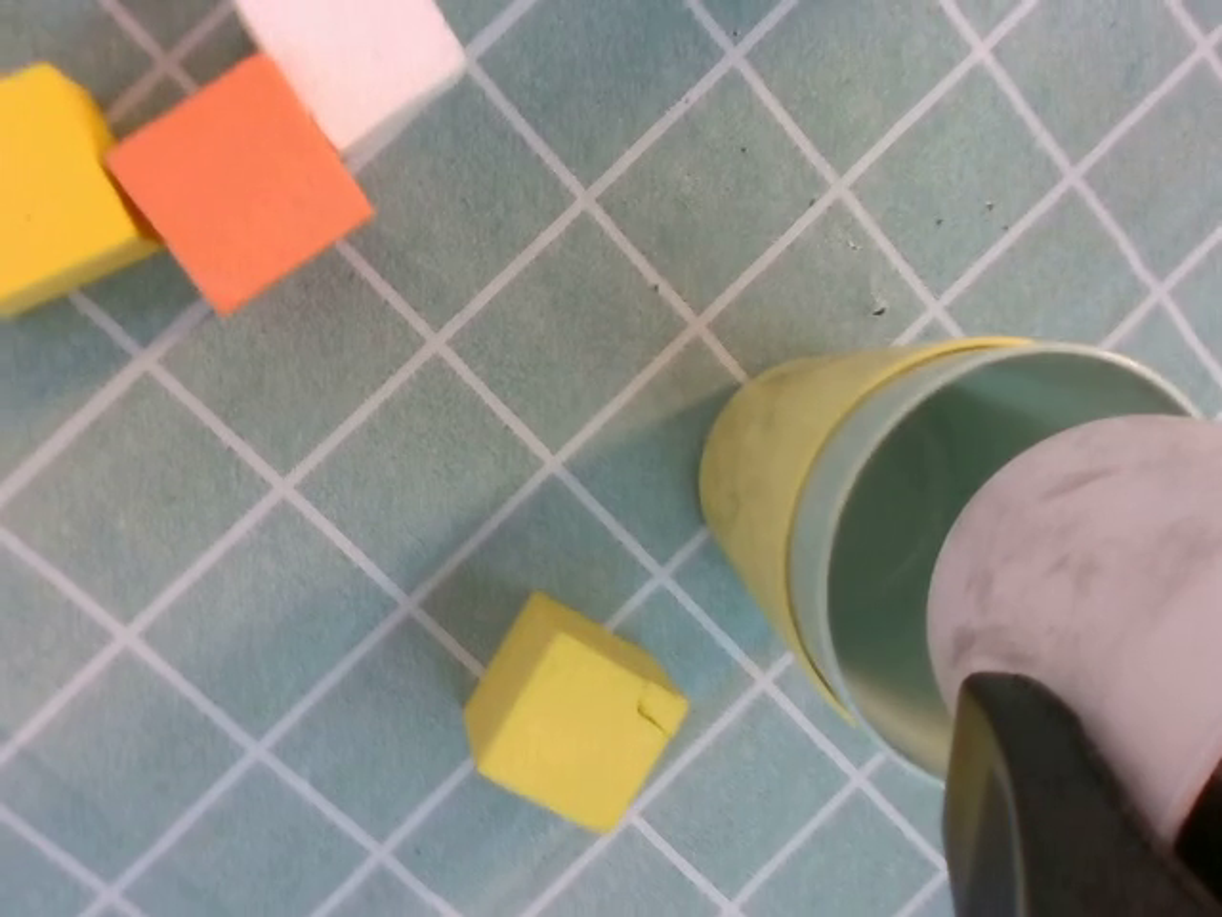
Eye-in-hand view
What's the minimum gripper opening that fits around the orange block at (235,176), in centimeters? 3.5 cm.
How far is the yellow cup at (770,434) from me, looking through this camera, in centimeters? 22.7 cm.
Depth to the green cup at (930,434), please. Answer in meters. 0.181 m.
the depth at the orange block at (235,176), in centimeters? 21.7 cm.
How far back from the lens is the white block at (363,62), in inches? 8.9 in.
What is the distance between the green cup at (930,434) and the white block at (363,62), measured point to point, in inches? 5.1 in.
